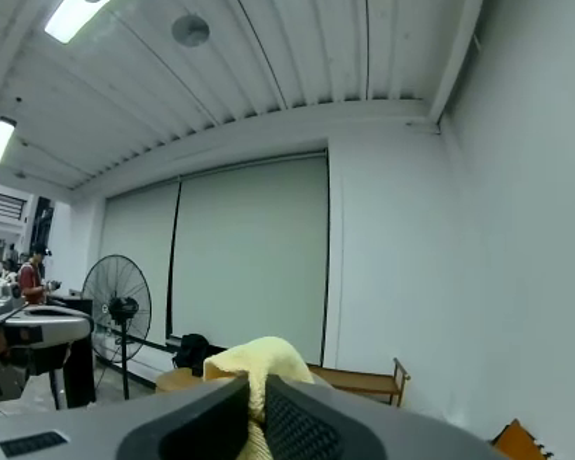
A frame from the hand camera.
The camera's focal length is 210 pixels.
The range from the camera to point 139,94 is 1.6 metres.
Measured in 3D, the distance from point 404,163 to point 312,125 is 0.9 metres.
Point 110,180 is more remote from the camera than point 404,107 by 1.0 metres.
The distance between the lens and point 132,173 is 2.5 metres.
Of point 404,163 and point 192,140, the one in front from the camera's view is point 404,163.
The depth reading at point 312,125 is 1.9 metres.
